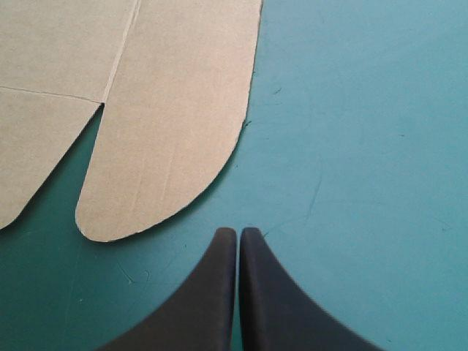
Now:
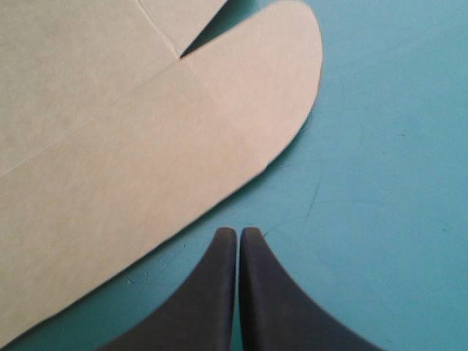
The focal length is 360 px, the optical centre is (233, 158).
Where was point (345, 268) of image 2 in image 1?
[345, 267]
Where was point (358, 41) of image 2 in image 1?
[358, 41]
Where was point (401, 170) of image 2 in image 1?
[401, 171]
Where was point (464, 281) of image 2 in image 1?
[464, 281]
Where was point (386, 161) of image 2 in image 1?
[386, 162]
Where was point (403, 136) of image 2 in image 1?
[403, 136]
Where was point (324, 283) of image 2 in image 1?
[323, 283]
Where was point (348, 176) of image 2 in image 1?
[348, 176]
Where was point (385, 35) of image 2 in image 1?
[385, 36]
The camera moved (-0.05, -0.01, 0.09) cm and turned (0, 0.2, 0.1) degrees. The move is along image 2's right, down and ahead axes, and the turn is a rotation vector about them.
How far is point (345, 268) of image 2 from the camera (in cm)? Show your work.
In image 1: (345, 267)
Lens distortion: small
With the camera's turn undone = (345, 267) rotated by (0, -0.2, -0.1) degrees = (344, 267)
Shift in x = 344 - 345 = -1 px, too small to triangulate
Depth ≈ 18.5 cm
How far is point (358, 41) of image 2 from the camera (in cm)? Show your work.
In image 1: (358, 41)
Lens distortion: small
With the camera's turn undone = (358, 41) rotated by (0, -0.2, -0.1) degrees = (356, 41)
Shift in x = 356 - 358 = -2 px, too small to triangulate
Depth ≈ 24.4 cm
